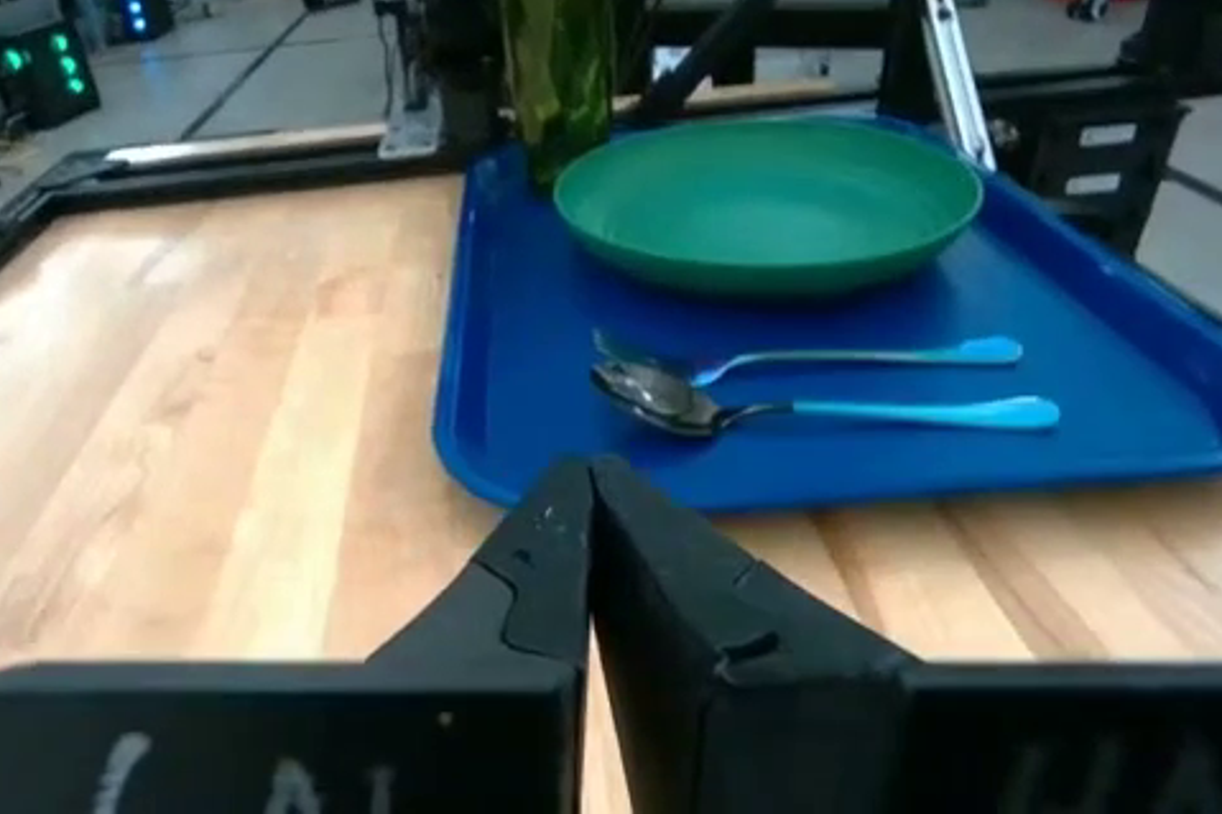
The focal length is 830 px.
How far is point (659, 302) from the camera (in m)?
0.474
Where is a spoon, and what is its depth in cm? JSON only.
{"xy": [656, 396], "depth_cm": 36.3}
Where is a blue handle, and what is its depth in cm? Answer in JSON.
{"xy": [1026, 414], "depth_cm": 35.5}
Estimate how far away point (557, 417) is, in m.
0.391
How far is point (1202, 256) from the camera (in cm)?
207.9
